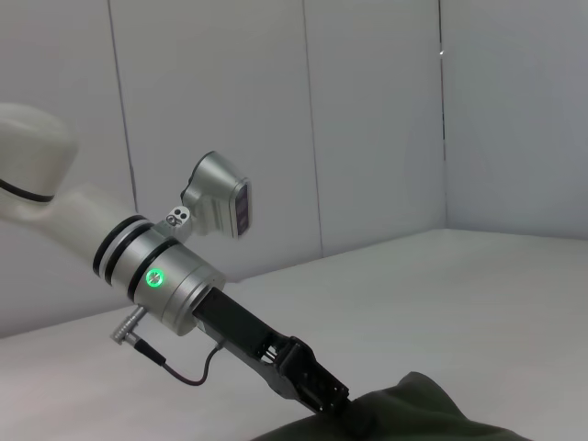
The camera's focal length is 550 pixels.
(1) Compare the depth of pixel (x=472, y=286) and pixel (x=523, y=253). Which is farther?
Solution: Pixel (x=523, y=253).
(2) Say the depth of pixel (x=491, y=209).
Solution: 1.248 m.
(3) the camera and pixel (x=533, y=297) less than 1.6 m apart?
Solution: Yes.
